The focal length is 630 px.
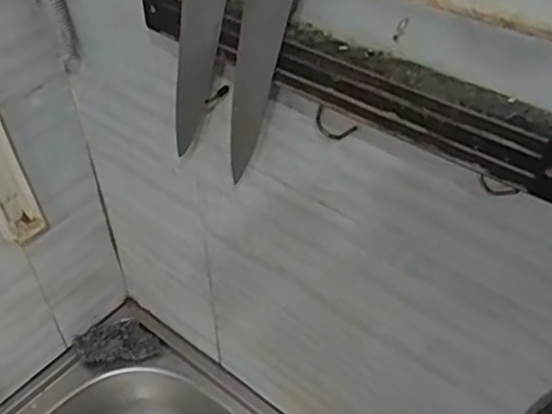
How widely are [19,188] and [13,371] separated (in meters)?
0.271

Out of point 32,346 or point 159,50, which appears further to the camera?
point 32,346

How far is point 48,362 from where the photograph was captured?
844 millimetres

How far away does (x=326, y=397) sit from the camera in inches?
27.80

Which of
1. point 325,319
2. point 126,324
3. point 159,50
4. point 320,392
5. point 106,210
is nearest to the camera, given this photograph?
point 159,50

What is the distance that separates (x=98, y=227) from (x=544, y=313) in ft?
1.894

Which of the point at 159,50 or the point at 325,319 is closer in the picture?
the point at 159,50

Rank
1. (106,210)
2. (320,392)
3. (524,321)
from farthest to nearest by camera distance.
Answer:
1. (106,210)
2. (320,392)
3. (524,321)

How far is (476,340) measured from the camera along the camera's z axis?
0.491m

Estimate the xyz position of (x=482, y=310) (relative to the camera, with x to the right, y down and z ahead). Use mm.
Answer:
(151, 76, 467)

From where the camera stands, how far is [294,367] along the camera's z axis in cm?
71.2

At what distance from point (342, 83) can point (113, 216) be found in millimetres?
479

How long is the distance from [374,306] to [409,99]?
9.03 inches

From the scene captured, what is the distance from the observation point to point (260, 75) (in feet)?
1.487

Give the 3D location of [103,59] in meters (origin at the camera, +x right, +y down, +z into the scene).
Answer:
(-0.170, -0.146, 0.624)

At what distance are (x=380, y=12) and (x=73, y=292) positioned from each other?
1.984 ft

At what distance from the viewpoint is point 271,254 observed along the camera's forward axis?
24.26 inches

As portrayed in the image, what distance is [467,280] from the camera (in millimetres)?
463

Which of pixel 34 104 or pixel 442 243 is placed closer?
pixel 442 243

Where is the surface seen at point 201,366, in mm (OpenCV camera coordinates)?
(-103, 222, 858)

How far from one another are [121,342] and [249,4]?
58.7 cm

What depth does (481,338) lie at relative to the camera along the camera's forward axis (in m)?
0.485

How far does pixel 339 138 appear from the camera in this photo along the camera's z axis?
46.6 cm
